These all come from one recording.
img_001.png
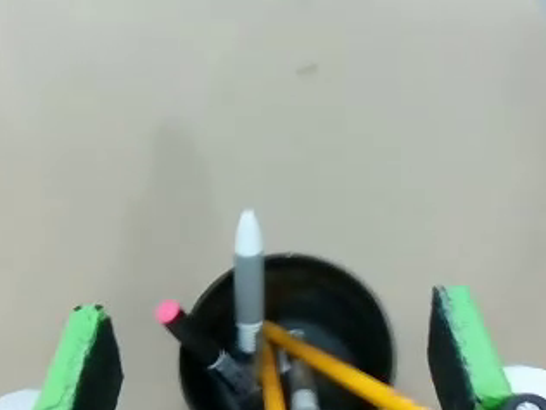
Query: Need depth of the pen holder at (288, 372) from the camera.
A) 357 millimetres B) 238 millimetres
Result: B)
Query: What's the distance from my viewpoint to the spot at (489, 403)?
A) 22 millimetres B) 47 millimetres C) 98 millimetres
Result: C)
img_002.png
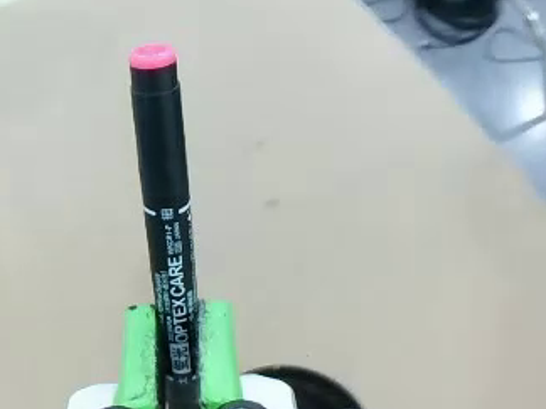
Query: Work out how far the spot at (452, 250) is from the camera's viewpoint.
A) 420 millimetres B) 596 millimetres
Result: A)
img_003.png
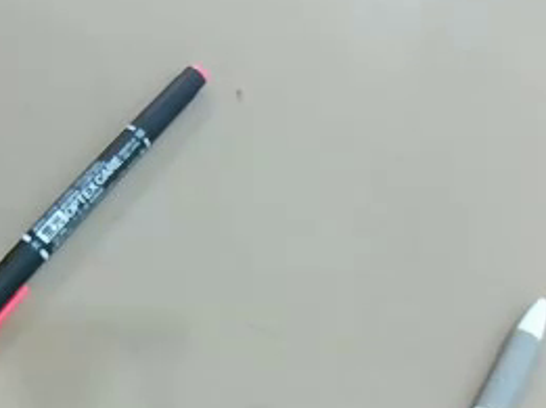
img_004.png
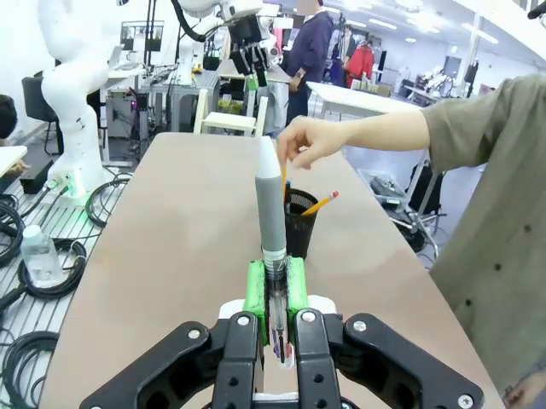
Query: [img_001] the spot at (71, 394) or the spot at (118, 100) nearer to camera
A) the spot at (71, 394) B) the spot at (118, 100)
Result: A)
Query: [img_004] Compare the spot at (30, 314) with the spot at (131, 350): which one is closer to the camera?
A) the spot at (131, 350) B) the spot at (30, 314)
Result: A)
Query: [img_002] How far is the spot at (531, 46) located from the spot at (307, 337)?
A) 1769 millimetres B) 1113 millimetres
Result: A)
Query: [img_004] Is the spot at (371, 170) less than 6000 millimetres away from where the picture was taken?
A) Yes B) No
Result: A)
